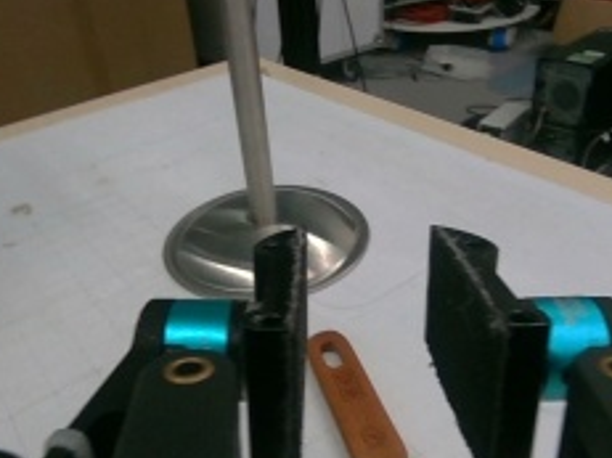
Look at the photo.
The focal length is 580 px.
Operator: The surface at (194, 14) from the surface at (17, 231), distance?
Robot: 2.350 m
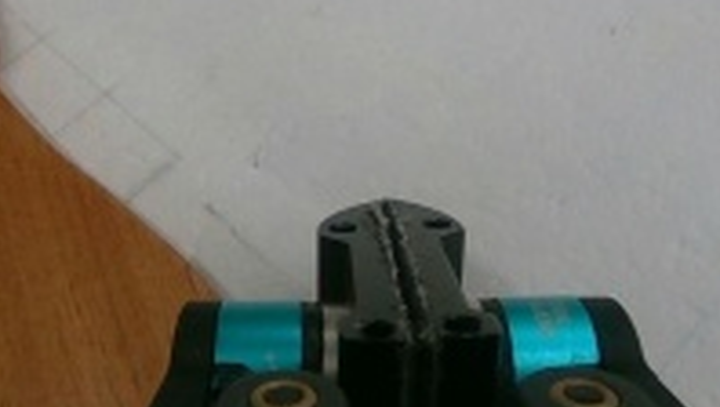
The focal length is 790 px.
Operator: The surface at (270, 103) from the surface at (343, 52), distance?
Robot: 0.016 m
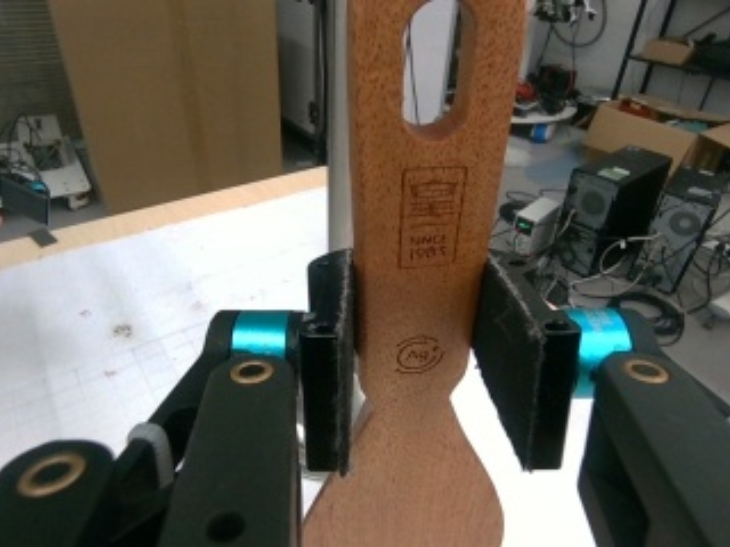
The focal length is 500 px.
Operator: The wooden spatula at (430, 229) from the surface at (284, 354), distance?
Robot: 0.032 m
